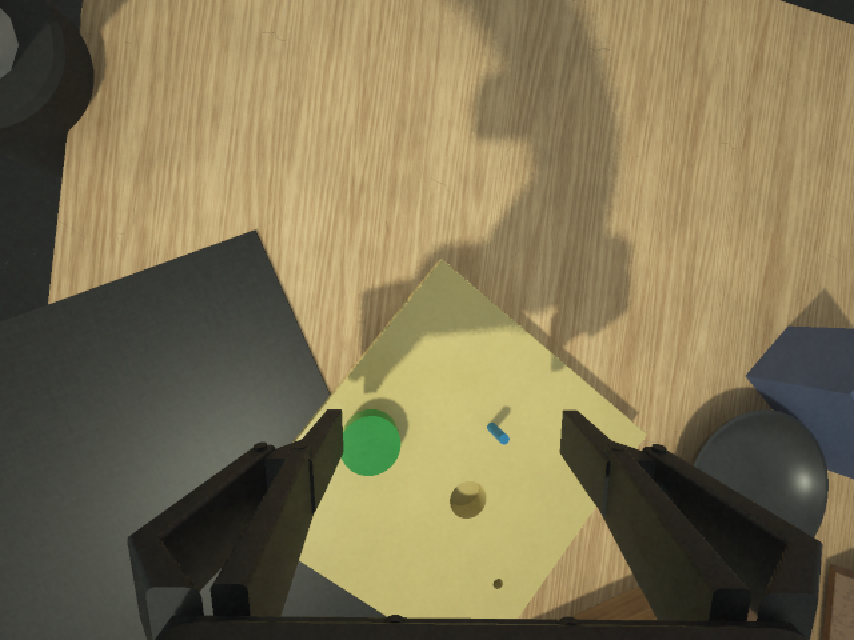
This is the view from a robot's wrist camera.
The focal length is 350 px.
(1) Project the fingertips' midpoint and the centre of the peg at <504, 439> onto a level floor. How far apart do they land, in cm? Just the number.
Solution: 4.3
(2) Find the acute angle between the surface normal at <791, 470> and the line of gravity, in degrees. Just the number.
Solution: 36
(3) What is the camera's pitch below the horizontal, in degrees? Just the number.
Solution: 80
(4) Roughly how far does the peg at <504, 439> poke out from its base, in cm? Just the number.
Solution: 2.2
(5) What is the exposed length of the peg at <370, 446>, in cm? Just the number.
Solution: 1.4
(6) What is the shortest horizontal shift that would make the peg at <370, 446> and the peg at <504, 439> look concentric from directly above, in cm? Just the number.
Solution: 7.8
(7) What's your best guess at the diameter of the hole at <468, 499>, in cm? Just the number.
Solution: 2.5
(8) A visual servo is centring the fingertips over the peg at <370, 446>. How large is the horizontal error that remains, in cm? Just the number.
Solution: 4.3
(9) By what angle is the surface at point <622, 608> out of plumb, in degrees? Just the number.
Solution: 0
